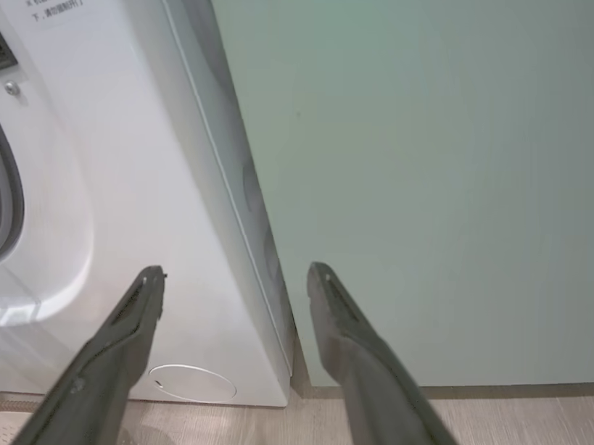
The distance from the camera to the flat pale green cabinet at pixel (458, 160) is 22.2 cm.
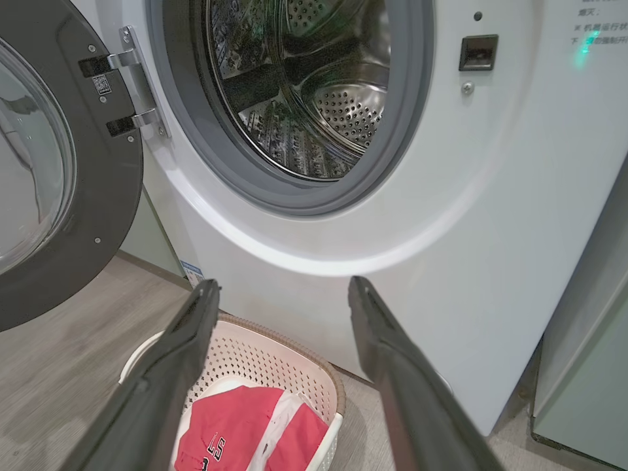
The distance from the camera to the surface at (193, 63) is 41.3 cm.
